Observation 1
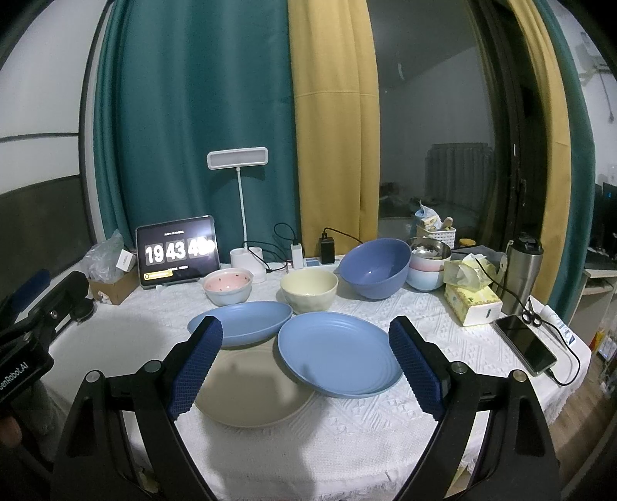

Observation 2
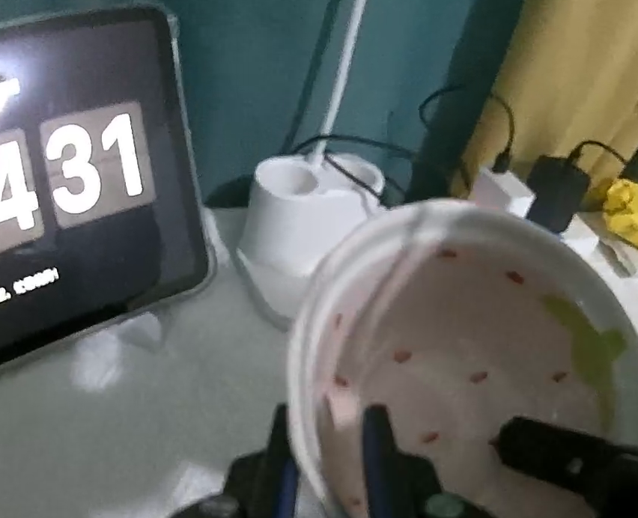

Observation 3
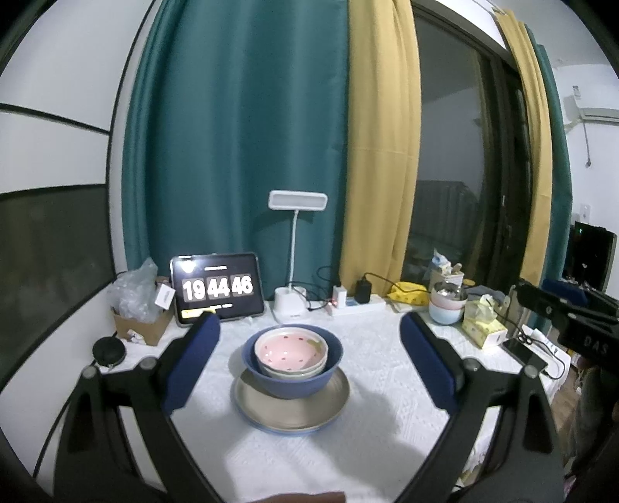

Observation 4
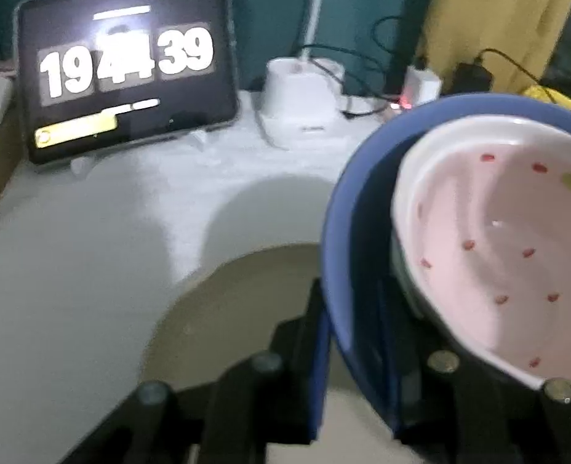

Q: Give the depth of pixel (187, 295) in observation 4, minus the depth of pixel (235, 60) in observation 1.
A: -0.258 metres
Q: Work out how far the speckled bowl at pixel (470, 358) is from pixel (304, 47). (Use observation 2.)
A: Around 0.213 metres
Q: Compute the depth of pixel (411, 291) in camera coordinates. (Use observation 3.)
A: Around 0.700 metres
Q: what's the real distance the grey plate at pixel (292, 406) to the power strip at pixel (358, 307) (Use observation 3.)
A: Around 0.411 metres
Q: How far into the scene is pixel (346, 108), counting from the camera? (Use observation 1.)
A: Around 0.518 metres
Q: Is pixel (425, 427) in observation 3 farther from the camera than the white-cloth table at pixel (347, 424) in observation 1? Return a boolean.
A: True
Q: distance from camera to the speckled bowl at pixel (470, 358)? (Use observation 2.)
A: Around 0.166 metres
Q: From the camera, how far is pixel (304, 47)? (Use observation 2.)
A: Around 0.272 metres
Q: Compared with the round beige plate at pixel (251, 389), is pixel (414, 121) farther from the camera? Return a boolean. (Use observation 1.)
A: True
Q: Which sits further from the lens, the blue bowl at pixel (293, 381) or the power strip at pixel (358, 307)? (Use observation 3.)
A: The power strip
